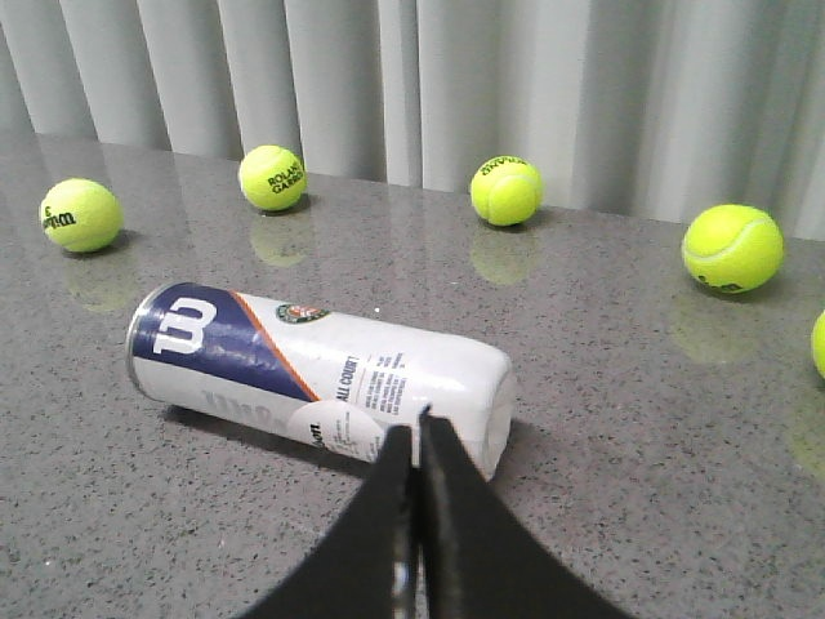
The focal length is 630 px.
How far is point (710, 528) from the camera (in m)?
0.303
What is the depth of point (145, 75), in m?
0.896
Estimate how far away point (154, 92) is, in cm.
90.5
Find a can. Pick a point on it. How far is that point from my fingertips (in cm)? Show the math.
Where the fingertips would meet: at (424, 469), depth ≈ 11.7 cm
Can: at (311, 374), depth ≈ 31.4 cm
Forward = object depth − fingertip depth = 31.4 − 11.7 = 19.7 cm
Right of the fingertips ≈ -5.1 cm
Down from the fingertips ≈ 0.8 cm
Straight-line distance = √(forward² + right² + down²) = √(19.7² + (-5.1)² + 0.8²) = 20.4 cm
